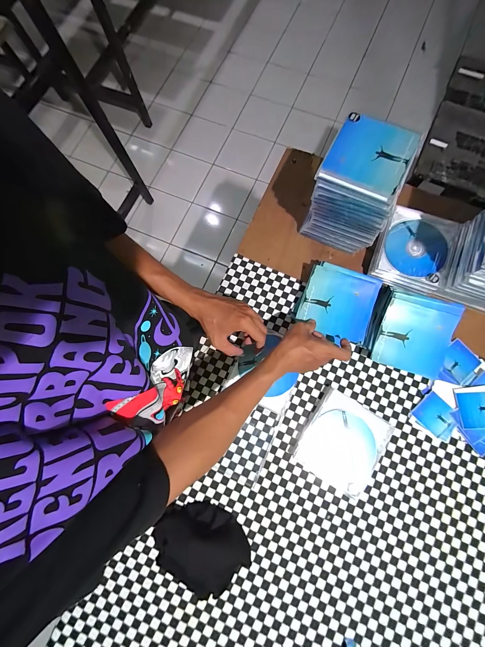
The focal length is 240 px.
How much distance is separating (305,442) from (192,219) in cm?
153.0

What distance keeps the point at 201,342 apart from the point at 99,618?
481mm

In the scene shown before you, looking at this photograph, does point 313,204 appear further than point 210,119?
No

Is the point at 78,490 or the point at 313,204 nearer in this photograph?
the point at 78,490

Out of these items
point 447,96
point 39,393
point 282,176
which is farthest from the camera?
point 447,96

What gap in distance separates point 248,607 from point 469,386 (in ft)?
1.78

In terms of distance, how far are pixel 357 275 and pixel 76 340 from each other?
45.1cm

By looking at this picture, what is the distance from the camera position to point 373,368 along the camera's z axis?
45.9 cm

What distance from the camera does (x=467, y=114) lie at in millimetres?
580

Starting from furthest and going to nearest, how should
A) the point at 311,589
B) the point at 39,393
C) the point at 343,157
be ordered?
the point at 343,157, the point at 311,589, the point at 39,393

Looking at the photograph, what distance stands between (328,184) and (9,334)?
1.387ft

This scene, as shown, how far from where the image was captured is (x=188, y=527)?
1.300 ft

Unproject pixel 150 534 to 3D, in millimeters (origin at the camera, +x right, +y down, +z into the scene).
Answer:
(-161, 366, 417)

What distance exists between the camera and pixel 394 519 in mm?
414

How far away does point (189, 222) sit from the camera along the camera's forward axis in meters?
1.59

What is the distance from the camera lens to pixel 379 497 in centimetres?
42.1

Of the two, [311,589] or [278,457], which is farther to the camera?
[278,457]

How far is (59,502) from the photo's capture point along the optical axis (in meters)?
0.16

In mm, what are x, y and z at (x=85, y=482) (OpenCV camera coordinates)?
(-112, 114, 171)

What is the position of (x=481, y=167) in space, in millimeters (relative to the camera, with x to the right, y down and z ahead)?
(545, -355, 546)

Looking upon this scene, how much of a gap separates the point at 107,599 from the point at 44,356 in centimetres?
51.6

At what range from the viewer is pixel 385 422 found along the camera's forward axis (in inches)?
16.96

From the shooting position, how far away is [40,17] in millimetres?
765
